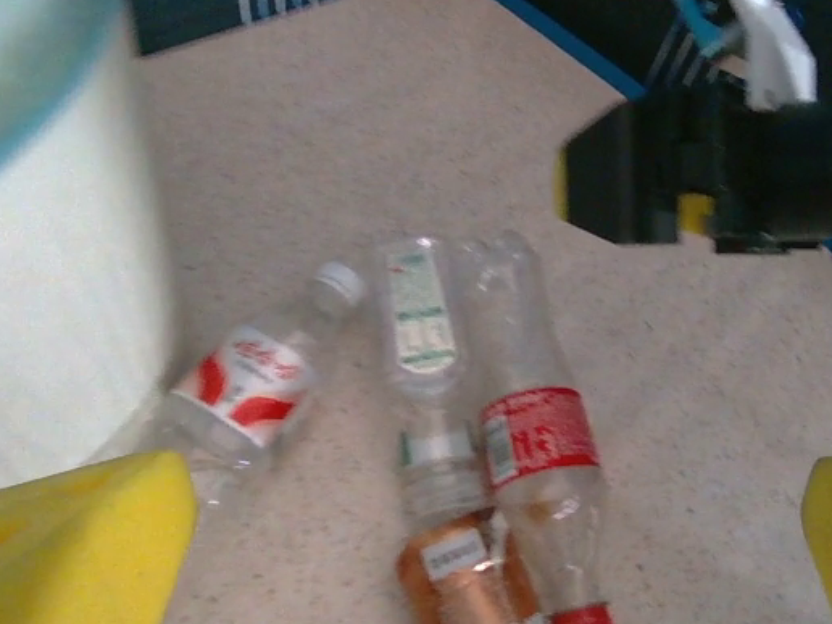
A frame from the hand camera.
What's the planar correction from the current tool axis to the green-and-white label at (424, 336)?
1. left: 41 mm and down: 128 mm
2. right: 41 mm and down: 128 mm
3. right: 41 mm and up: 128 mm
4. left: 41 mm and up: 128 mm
1. left: 41 mm and down: 128 mm
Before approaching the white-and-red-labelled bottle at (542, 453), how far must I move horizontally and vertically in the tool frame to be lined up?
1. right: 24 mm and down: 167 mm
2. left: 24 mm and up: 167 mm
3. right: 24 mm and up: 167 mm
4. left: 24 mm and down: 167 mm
1. right: 24 mm and down: 167 mm
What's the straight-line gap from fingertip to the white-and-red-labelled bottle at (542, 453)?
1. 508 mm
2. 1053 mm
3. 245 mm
3. 245 mm
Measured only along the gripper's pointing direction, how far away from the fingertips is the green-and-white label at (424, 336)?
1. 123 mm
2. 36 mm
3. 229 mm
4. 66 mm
3. 229 mm
